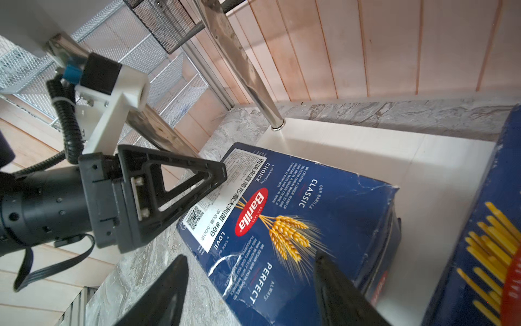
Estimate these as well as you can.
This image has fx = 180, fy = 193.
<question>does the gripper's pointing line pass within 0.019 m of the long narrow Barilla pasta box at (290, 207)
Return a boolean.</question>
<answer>false</answer>
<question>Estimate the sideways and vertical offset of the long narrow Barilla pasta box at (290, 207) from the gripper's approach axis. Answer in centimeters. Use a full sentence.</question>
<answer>The gripper should go 4.0 cm to the right and 2.1 cm down.</answer>
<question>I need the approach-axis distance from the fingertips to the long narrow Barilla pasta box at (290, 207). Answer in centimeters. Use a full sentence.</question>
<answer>Counting only the direction the gripper points, the long narrow Barilla pasta box at (290, 207) is ahead of the jaw tips by 6.5 cm.</answer>
